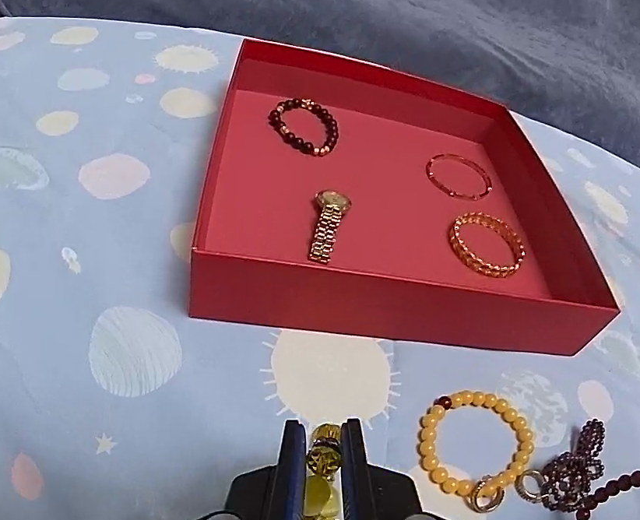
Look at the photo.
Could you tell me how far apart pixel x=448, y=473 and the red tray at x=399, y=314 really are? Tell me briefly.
Looks like 8.1 centimeters.
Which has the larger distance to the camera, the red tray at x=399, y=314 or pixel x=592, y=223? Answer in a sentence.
Pixel x=592, y=223 is the more distant one.
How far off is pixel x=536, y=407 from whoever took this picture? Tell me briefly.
About 24.4 centimeters.
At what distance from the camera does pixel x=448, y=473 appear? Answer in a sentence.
It's about 20.1 centimeters away.
